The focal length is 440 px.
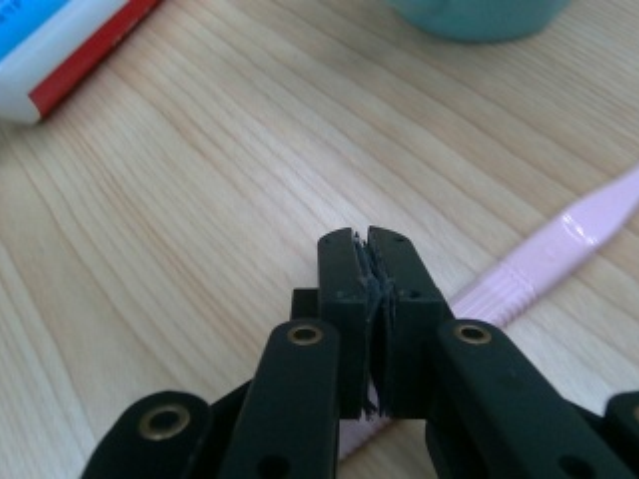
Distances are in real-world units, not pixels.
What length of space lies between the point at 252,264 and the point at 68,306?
5.6 cm

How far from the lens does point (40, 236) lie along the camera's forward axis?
0.138m

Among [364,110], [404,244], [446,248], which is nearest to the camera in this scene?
[404,244]

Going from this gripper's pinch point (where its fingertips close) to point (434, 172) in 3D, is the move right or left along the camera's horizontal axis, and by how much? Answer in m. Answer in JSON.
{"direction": "right", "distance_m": 0.024}

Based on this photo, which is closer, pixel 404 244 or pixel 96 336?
pixel 404 244

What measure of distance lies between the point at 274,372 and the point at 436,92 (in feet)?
0.361

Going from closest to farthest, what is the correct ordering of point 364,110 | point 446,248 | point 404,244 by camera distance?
point 404,244, point 446,248, point 364,110

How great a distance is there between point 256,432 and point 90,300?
0.312ft

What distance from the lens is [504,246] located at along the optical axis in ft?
0.371

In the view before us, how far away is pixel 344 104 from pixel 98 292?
3.74 inches

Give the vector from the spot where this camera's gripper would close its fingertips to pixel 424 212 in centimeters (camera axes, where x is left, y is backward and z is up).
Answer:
(-2.0, -0.8, 1.4)

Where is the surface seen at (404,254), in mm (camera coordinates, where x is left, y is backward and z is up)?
(-17, -87, -3)

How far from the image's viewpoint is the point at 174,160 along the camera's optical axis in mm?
143

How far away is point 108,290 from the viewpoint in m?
0.126

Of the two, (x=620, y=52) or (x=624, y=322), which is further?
(x=620, y=52)

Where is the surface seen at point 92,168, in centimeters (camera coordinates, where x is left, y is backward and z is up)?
(7.7, -14.7, 2.4)

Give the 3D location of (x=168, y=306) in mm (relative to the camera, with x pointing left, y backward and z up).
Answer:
(42, -121, -19)

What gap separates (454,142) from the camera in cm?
12.9

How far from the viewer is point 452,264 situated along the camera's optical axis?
11.3 centimetres

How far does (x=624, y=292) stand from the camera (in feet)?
0.339

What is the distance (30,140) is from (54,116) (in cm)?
1.2

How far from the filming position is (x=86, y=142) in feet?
0.502

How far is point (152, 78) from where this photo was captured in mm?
162

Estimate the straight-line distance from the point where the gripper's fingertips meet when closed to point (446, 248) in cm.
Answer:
2.5

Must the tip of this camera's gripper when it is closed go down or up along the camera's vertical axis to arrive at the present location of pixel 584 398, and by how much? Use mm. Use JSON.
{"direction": "down", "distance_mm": 29}

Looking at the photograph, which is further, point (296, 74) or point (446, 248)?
point (296, 74)

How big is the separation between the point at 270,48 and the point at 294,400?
13.8 centimetres
